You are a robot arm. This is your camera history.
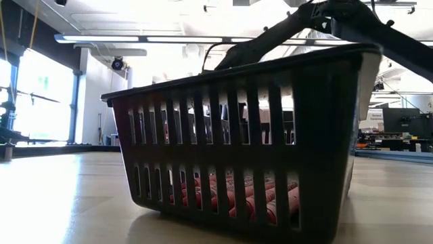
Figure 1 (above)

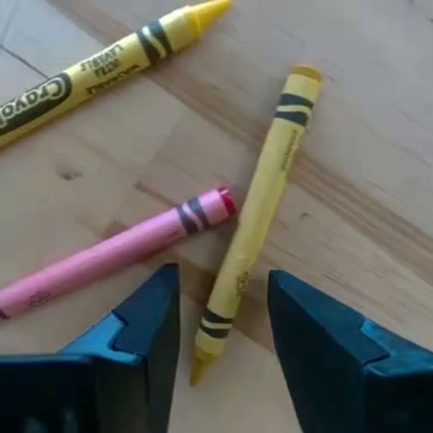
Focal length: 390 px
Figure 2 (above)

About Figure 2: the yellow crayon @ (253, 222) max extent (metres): 0.092
